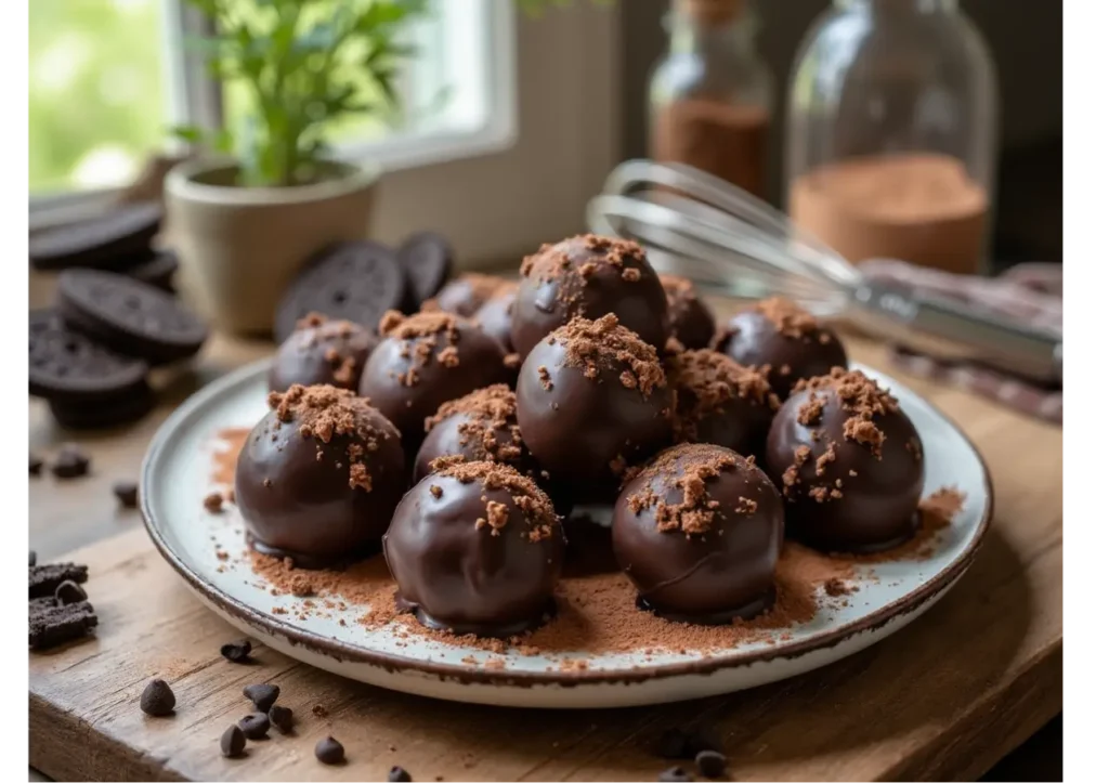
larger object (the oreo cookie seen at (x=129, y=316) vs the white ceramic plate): The white ceramic plate
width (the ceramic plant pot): 0.07 m
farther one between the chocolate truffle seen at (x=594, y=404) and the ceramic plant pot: The ceramic plant pot
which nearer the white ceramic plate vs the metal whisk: The white ceramic plate
